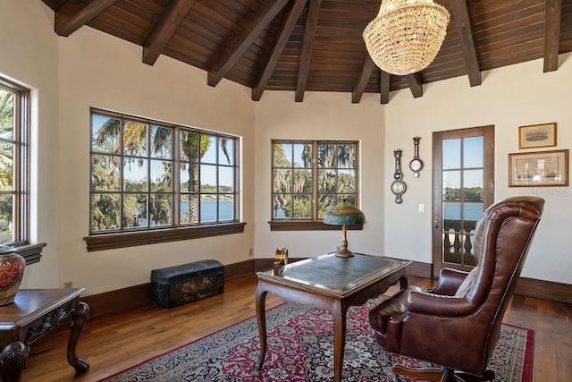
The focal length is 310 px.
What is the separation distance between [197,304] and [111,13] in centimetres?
331

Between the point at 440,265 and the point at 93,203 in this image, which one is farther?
the point at 440,265

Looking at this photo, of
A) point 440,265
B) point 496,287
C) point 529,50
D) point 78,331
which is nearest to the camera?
point 496,287

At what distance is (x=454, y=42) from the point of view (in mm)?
4137

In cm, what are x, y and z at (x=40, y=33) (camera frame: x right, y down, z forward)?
(-222, -142, 277)

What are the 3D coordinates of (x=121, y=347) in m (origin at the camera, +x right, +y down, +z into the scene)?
(-1.40, 1.33, 2.61)

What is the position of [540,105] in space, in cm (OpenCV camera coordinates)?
(328, -111, 396)

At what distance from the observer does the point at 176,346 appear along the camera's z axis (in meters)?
2.63

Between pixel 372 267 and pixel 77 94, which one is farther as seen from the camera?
pixel 77 94

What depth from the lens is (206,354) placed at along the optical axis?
2.50 m

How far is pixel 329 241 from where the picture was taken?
5133 millimetres

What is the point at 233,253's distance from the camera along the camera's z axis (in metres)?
4.73

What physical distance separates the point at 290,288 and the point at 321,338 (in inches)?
37.9

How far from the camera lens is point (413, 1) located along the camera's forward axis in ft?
7.32

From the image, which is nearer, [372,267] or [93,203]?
[372,267]

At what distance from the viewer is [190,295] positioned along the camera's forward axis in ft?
12.0

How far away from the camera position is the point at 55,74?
2.95 m

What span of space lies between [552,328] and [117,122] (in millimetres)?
5057

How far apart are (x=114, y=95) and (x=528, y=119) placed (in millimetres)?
5134

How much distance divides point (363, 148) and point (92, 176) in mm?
3934

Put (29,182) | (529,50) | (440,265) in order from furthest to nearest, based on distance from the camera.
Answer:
1. (440,265)
2. (529,50)
3. (29,182)

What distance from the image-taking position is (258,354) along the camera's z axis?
248cm

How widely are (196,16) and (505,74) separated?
413 centimetres
